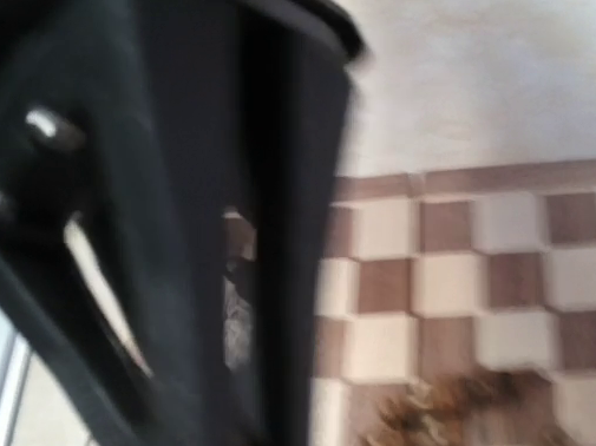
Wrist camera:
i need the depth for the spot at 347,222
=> ~29.9 cm
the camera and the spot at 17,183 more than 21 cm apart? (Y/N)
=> N
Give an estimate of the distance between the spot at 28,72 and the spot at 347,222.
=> ~23.1 cm
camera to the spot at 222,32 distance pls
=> ~8.5 cm
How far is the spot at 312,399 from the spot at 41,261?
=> ~5.2 cm
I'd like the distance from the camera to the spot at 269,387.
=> ~9.3 cm
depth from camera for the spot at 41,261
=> ~10.0 cm
